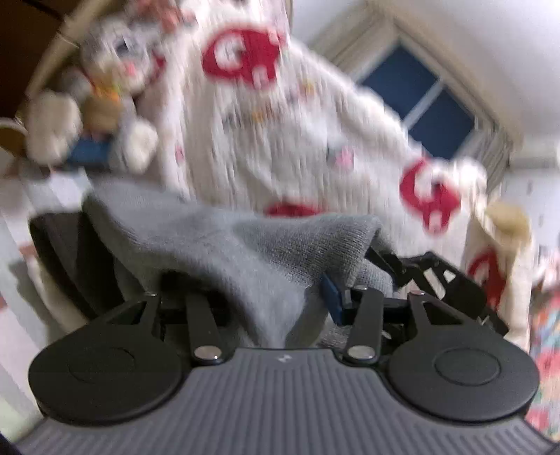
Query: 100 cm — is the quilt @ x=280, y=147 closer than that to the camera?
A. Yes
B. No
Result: A.
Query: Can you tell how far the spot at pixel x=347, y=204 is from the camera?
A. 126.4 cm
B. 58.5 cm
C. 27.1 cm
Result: B.
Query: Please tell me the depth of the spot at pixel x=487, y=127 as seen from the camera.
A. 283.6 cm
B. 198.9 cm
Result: B.
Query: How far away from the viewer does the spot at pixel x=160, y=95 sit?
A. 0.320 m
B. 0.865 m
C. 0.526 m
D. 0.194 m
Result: C.
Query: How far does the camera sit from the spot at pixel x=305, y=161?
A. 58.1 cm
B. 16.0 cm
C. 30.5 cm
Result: A.
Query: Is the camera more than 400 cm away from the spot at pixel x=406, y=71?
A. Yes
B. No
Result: B.
